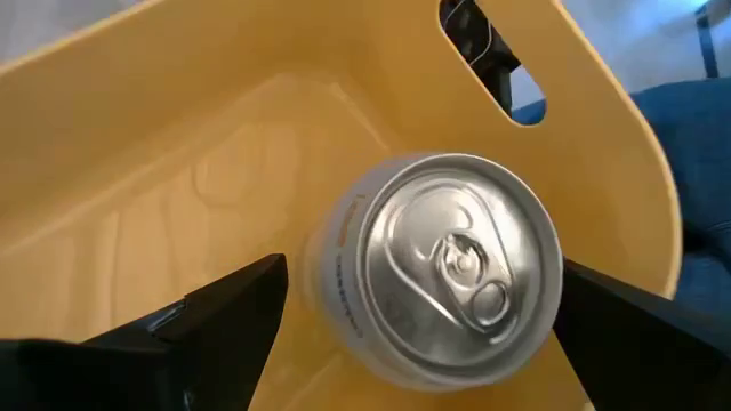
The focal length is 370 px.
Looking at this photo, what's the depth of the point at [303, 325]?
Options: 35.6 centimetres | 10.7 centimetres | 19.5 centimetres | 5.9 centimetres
19.5 centimetres
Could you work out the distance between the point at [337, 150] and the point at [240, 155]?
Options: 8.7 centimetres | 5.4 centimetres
5.4 centimetres
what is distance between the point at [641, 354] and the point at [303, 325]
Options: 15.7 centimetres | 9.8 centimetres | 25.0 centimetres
15.7 centimetres
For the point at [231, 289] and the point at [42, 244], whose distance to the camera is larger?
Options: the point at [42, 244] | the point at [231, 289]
the point at [42, 244]
